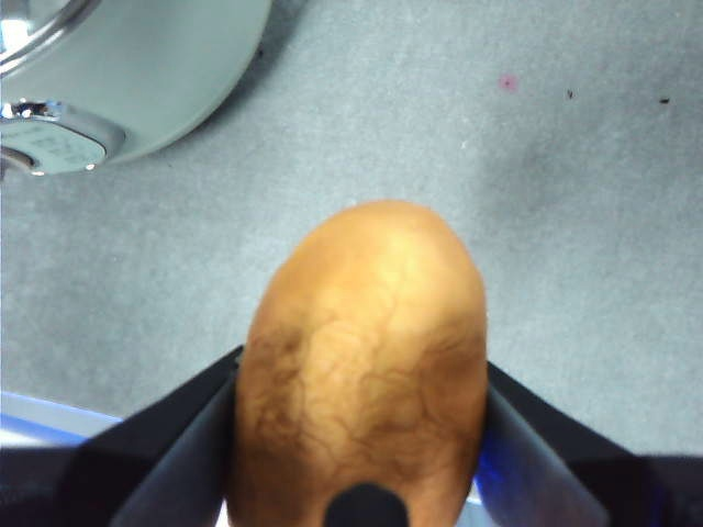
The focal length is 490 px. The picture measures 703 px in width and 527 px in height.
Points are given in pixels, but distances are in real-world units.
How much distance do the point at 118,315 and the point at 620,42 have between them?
36.7cm

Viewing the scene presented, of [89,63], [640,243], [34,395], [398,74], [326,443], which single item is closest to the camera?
[326,443]

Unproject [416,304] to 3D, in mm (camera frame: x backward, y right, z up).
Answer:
(-89, 10, -8)

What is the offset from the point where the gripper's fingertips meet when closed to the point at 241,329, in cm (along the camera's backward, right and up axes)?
(-19.5, -7.9, -1.9)

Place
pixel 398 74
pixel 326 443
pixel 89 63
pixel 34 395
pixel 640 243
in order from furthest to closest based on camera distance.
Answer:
1. pixel 34 395
2. pixel 398 74
3. pixel 640 243
4. pixel 89 63
5. pixel 326 443

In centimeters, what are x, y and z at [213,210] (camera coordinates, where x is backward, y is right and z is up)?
(-33.4, -9.9, 3.5)

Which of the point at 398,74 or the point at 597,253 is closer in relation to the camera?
the point at 597,253

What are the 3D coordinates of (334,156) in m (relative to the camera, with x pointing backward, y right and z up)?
(-0.323, -0.017, 0.069)

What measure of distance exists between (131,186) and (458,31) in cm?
24.1

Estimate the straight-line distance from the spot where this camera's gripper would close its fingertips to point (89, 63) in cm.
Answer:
18.4

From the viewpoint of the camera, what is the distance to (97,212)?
34.6cm

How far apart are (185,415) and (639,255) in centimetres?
28.6

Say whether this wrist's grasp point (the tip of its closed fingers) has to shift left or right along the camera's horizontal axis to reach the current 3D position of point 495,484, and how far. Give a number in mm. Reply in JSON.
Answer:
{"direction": "right", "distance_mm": 28}

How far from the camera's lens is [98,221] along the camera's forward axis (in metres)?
0.346

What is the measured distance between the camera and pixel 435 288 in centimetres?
9.2

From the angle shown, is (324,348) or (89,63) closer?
(324,348)

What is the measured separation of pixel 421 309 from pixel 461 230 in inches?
9.00

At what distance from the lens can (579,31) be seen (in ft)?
0.995

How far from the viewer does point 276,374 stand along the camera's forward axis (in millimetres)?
90

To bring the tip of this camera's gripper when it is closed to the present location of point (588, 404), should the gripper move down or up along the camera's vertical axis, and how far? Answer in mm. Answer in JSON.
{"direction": "down", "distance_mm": 59}

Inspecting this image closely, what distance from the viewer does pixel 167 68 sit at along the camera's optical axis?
0.250 metres

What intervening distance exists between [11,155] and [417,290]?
25.6 cm

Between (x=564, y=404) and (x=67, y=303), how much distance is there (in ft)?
1.097

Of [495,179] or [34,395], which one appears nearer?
[495,179]

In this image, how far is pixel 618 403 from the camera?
0.964 ft

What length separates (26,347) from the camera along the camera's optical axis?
35.0 centimetres

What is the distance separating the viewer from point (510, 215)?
306 millimetres
